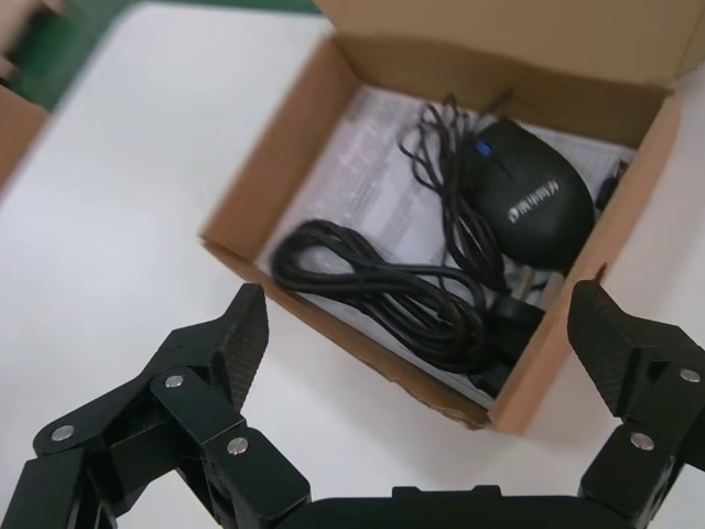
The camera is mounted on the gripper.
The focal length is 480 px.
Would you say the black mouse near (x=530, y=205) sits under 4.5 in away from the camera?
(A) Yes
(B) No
(B) No
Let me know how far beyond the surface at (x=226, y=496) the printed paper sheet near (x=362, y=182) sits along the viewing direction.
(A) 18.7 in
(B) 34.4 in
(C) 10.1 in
(C) 10.1 in
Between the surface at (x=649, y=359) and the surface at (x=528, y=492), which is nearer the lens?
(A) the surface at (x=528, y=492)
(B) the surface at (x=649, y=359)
(B) the surface at (x=649, y=359)
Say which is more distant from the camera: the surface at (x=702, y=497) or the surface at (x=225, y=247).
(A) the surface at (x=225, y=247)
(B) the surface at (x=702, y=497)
(A) the surface at (x=225, y=247)
